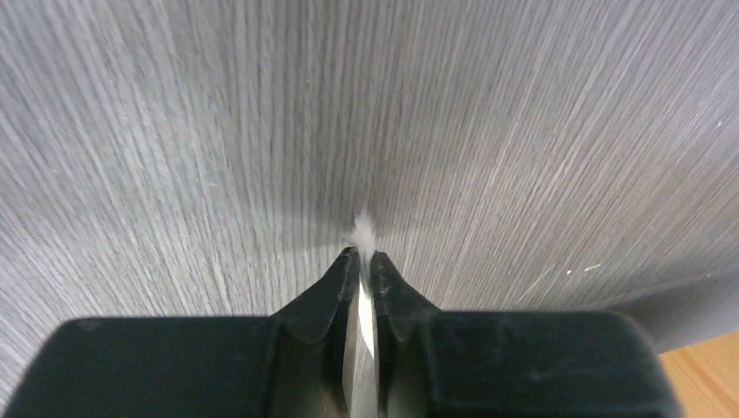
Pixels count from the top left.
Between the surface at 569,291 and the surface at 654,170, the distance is ten centimetres.
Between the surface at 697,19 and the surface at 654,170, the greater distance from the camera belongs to the surface at 654,170.
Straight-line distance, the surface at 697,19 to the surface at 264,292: twenty centimetres.
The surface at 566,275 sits twenty-three centimetres from the camera.
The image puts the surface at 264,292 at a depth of seventeen centimetres.
